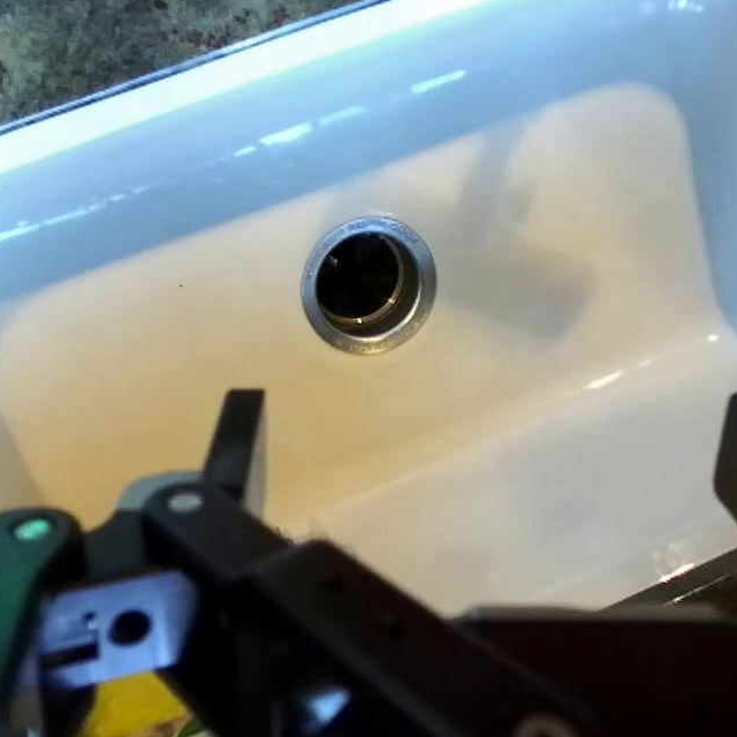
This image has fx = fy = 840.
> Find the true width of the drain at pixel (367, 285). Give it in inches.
approx. 4.3 inches
